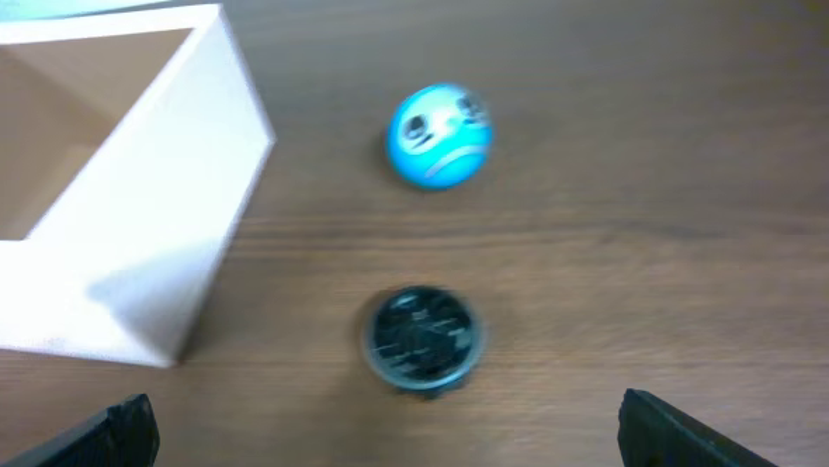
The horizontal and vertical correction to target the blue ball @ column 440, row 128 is 0.035m to the right and 0.029m up.
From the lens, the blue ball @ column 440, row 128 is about 0.251m away.
